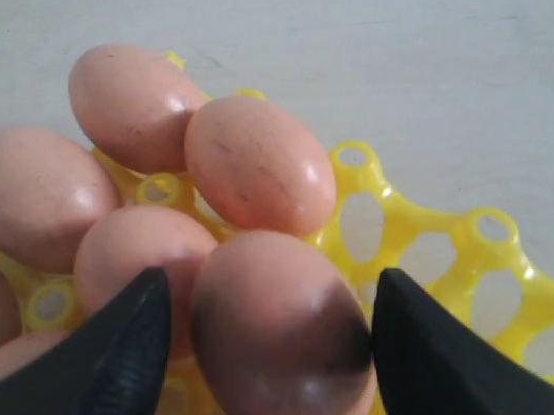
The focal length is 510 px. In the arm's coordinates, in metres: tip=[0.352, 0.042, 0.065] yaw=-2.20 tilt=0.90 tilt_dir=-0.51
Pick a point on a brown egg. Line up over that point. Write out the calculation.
Brown egg: pixel (278, 339)
Going straight down, the gripper lands at: (273, 302)
Offset right in the image ≈ 0.002 m
Offset up in the image ≈ -0.010 m
Image right, in the arm's axes = (cos(yaw), sin(yaw)) = (cos(-2.20), sin(-2.20)) = (-0.589, -0.808)
Image up, in the arm's axes = (-sin(yaw), cos(yaw)) = (0.808, -0.589)
Move = offset right × image right + offset up × image up = 0.002 × (-0.589, -0.808) + (-0.010) × (0.808, -0.589) = (-0.009, 0.004) m
Goal = tip + move = (0.352, 0.042) + (-0.009, 0.004) = (0.343, 0.046) m
Length of the move = √((-0.009)² + 0.004²) = 0.010 m
Lined up already (within 0.02 m)? 0.010 < 0.02, so yes
